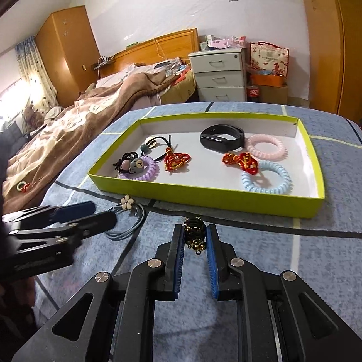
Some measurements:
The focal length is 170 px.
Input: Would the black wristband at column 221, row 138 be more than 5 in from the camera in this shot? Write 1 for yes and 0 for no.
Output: 1
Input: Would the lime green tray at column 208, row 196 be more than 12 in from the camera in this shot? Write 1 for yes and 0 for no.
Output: 0
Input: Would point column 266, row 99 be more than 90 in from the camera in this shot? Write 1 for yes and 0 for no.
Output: 0
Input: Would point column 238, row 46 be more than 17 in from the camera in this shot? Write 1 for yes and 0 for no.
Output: 1
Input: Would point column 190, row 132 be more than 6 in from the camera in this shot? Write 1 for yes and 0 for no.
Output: 1
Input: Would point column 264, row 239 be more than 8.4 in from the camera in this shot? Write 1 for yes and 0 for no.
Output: 0
